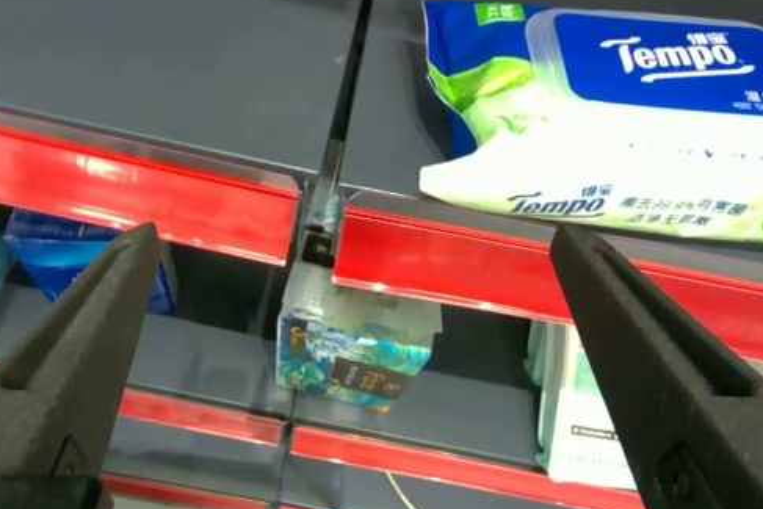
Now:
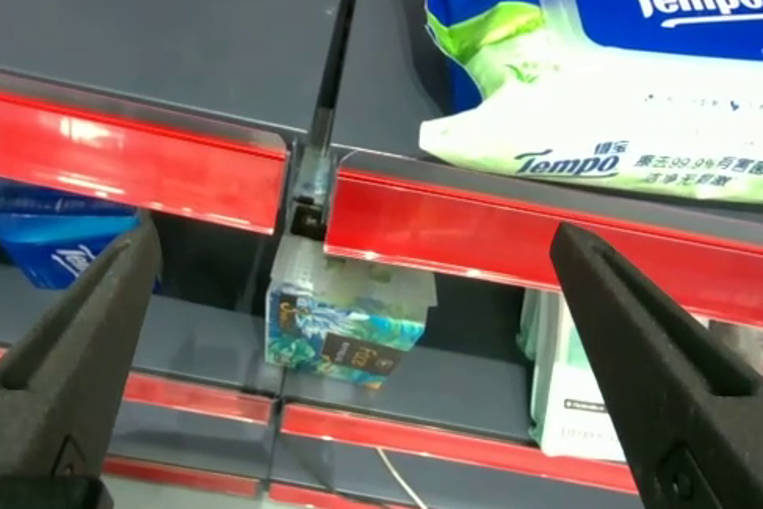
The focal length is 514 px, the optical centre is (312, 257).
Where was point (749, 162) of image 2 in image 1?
[727, 204]
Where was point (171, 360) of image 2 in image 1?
[183, 381]
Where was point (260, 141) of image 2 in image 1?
[273, 181]
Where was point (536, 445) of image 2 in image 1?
[543, 471]
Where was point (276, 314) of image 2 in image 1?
[287, 337]
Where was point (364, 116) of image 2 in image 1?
[370, 157]
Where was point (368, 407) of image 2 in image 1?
[377, 431]
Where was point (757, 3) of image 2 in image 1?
[730, 60]
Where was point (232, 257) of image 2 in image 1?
[244, 280]
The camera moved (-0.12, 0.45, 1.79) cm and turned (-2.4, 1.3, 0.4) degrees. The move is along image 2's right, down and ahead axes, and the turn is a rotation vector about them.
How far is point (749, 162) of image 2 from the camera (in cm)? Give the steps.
Match in image 1: (727, 204)
Lens distortion: small
Corrected for the turn = (727, 204) rotated by (2.4, -1.3, -0.4) degrees = (710, 180)
Shift in x = 710 - 749 = -39 px
Pixels from centre = 710 - 312 = 398 px
Depth = (focal length * move right - pixels from centre * move ahead) / shift = (514 * (-0.12) - 398 * 1.79) / (-39) = (-61.68 - 712.42) / (-39) = -774.1 / (-39) = 19.8 cm
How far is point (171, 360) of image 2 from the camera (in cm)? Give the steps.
Match in image 1: (183, 381)
Lens distortion: small
Corrected for the turn = (183, 381) rotated by (2.4, -1.3, -0.4) degrees = (173, 360)
Shift in x = 173 - 171 = 2 px, too small to triangulate
Depth by eye: about 58.8 cm
